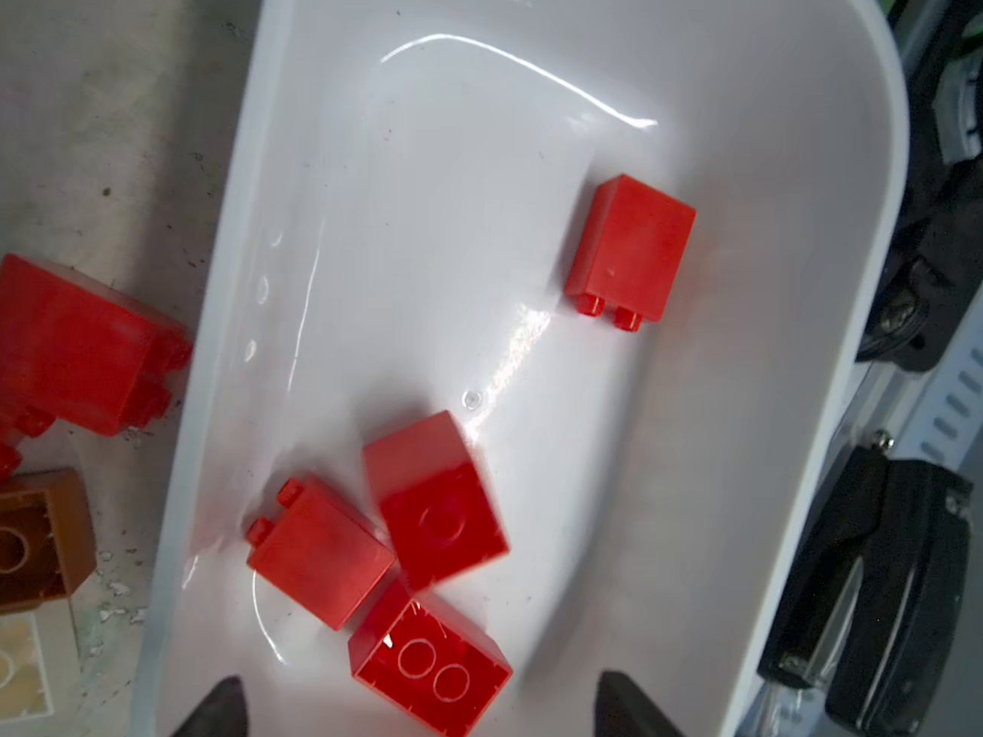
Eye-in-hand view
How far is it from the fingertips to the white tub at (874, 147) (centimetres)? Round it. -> 17
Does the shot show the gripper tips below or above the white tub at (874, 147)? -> below
